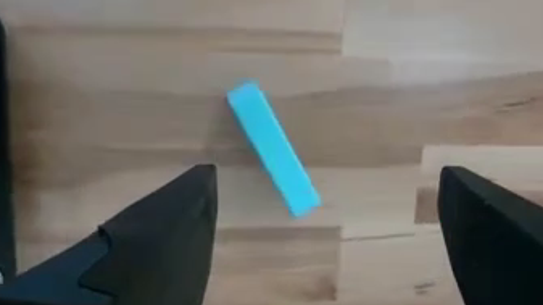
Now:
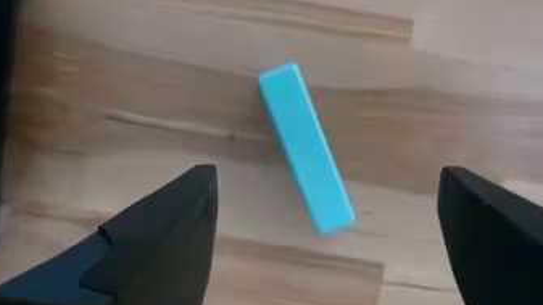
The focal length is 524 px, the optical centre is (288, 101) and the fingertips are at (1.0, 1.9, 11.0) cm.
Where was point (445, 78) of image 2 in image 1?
[371, 76]
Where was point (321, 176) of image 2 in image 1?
[288, 170]
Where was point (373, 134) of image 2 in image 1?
[323, 128]
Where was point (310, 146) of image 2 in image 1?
[276, 146]
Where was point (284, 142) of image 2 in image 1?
[255, 146]
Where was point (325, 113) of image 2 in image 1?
[283, 117]
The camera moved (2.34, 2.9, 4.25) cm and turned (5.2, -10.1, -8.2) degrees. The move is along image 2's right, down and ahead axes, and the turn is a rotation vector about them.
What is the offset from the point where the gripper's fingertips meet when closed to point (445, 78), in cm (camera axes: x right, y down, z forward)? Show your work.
In image 1: (371, 76)
Lens distortion: small
With the camera's turn undone = (371, 76) rotated by (-5.2, 10.1, 8.2) degrees = (469, 143)
Shift in y = 143 - 78 = 65 px
Pixels from centre = 143 - 101 = 42 px
Depth = (focal length · move down - pixels from centre · move ahead) / shift = (524 · 2.9 - 42 · 4.25) / 65 = (1519.6 - 178.5) / 65 = 1341.1 / 65 = 20.6 cm
Right of the camera = (x - centre x) · depth / focal length = (445 - 288) · 20.6 / 524 = 6.2 cm
Down from the camera = (y - centre y) · depth / focal length = (78 - 101) · 20.6 / 524 = -0.9 cm
Offset = (right, down, depth) - fingertips = (6.2, -0.9, 20.6) - (1.0, 1.9, 11.0) = (5.2, -2.8, 9.6) cm
Between the fingers? no
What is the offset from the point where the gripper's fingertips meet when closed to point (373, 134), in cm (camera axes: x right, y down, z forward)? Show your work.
In image 1: (323, 128)
Lens distortion: small
With the camera's turn undone = (323, 128) rotated by (-5.2, 10.1, 8.2) degrees = (410, 189)
Shift in y = 189 - 134 = 55 px
Pixels from centre = 189 - 101 = 88 px
Depth = (focal length · move down - pixels from centre · move ahead) / shift = (524 · 2.9 - 88 · 4.25) / 55 = (1519.6 - 374) / 55 = 1145.6 / 55 = 20.8 cm
Right of the camera = (x - centre x) · depth / focal length = (373 - 288) · 20.8 / 524 = 3.4 cm
Down from the camera = (y - centre y) · depth / focal length = (134 - 101) · 20.8 / 524 = 1.3 cm
Offset = (right, down, depth) - fingertips = (3.4, 1.3, 20.8) - (1.0, 1.9, 11.0) = (2.4, -0.6, 9.8) cm
Between the fingers? no
